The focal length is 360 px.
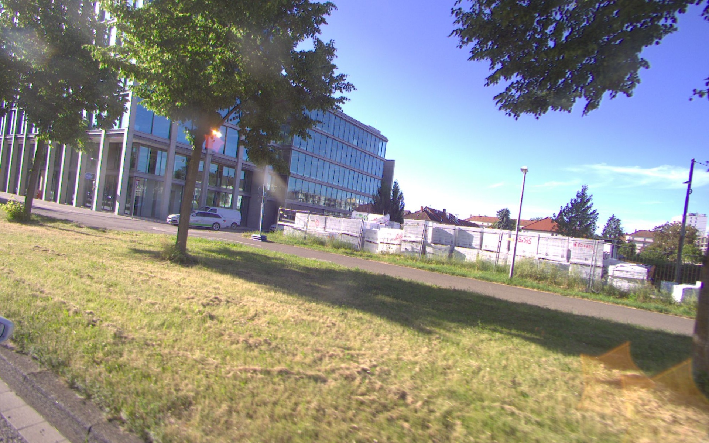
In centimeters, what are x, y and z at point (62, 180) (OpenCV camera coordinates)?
(-3063, -511, 3807)

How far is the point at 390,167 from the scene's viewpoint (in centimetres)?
6946

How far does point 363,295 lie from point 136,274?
14.8ft

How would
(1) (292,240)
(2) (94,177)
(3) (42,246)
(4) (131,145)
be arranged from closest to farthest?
1. (3) (42,246)
2. (1) (292,240)
3. (4) (131,145)
4. (2) (94,177)

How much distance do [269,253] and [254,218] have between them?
32.6 metres

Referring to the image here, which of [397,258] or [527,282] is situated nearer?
[527,282]

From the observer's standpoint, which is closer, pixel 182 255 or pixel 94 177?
pixel 182 255

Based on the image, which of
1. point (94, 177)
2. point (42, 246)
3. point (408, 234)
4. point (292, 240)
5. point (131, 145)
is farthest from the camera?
point (94, 177)

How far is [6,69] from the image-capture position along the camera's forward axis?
12519 millimetres

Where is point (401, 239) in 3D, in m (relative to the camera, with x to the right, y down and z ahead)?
(2.42, 0.38, 19.36)

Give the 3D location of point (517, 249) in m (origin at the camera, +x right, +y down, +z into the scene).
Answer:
(7.50, 0.81, 16.88)

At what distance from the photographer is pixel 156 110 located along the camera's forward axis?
8.77 meters

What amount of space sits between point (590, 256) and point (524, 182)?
4509 mm

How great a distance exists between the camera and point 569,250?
16396 millimetres

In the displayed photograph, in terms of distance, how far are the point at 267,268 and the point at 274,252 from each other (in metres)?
4.05

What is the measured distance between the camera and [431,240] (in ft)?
62.5

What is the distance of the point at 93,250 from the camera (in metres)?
9.50

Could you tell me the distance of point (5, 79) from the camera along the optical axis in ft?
41.5

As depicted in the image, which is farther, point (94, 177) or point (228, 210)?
point (94, 177)

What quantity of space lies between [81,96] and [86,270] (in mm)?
10689

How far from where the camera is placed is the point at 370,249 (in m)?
20.9

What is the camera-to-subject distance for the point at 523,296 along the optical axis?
11691mm

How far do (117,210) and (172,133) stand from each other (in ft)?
28.3
